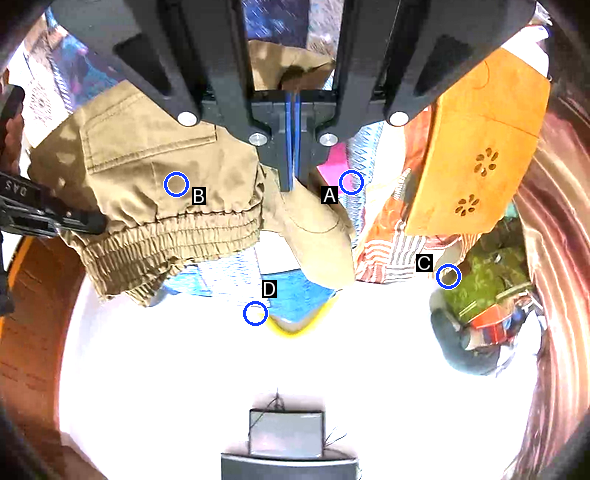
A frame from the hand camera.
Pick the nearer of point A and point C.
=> point A
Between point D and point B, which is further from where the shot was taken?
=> point D
